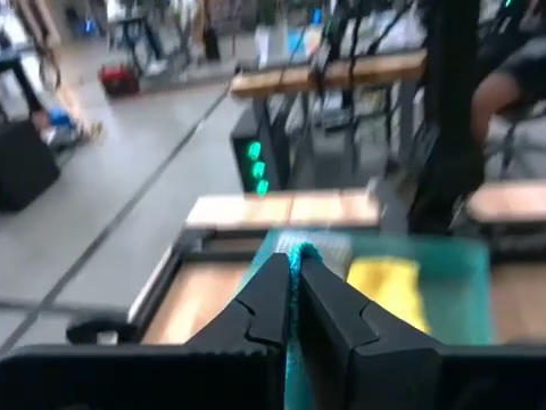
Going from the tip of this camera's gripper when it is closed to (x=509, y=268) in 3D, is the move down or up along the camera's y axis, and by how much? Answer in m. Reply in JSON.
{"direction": "down", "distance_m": 0.057}

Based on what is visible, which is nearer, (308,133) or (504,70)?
(504,70)

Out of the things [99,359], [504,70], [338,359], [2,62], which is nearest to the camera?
[99,359]

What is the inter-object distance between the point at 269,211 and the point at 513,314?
1.232ft

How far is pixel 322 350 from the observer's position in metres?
0.074

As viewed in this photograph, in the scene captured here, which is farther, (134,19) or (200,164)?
(134,19)

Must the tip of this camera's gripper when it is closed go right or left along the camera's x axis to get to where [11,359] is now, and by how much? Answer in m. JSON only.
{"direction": "left", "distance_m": 0.031}

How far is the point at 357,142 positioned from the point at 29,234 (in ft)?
7.481

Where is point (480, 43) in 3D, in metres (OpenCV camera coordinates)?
(0.208, -0.162, 0.373)

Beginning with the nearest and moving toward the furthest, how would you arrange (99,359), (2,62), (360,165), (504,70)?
(99,359), (504,70), (360,165), (2,62)

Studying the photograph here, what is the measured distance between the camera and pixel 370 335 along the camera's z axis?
0.061 m

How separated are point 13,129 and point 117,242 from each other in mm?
1348

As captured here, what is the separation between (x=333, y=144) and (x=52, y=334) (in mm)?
1925

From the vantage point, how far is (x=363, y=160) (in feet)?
7.352

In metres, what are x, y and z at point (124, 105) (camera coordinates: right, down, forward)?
(-1.894, -1.267, 4.637)

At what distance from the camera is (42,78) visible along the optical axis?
151.35 inches

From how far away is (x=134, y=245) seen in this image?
6.919ft

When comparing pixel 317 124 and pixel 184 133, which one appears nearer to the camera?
pixel 317 124

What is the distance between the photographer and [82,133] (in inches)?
146.60

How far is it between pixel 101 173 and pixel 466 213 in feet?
10.080

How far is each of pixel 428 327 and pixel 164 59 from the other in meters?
5.190

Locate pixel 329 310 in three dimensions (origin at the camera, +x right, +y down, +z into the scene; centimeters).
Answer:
(1.1, 2.0, 7.0)

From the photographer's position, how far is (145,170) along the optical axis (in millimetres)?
2949

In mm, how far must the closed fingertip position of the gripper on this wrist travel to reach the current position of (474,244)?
378

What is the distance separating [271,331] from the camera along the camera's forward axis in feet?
0.200

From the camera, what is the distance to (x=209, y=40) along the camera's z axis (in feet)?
15.916

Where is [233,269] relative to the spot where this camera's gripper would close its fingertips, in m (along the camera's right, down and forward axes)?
(-0.065, 0.074, 0.427)
